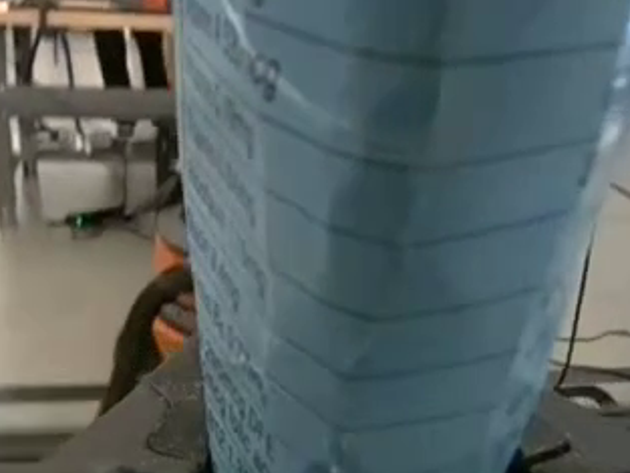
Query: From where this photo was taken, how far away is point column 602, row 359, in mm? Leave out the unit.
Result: 2185
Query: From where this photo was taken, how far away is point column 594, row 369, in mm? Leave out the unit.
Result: 2125
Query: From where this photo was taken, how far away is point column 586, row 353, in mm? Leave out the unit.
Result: 2210
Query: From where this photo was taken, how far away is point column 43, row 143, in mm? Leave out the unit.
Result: 2940
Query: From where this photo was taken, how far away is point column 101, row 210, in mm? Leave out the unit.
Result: 2771
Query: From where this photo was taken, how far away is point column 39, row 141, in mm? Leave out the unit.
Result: 2917
